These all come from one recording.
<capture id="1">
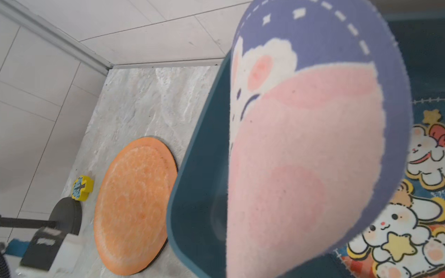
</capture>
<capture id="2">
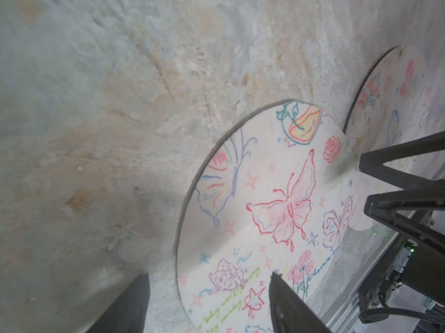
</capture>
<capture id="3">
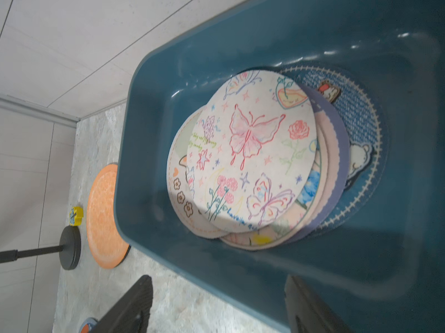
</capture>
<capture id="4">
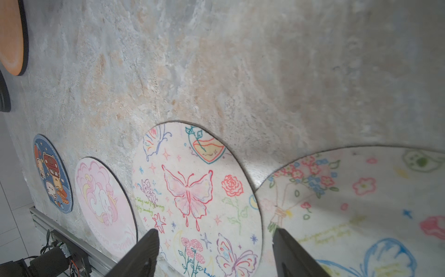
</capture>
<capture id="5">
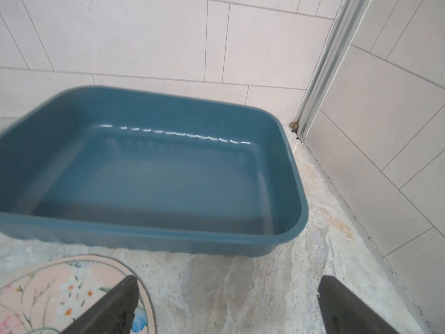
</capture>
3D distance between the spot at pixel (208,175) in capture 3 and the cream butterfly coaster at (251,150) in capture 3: 6.9cm
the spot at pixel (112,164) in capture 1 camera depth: 48.6cm
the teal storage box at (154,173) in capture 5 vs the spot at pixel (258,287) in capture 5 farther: the teal storage box at (154,173) in capture 5
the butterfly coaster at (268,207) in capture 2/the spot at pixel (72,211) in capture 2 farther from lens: the butterfly coaster at (268,207) in capture 2
